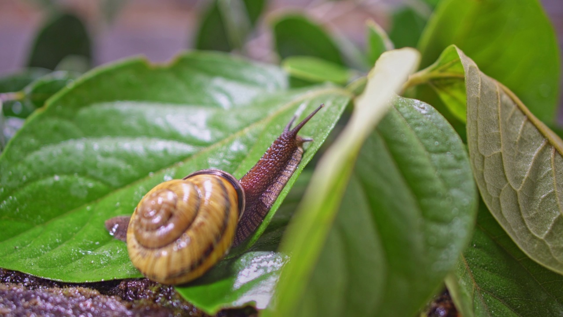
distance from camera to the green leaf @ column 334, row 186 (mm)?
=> 85 millimetres
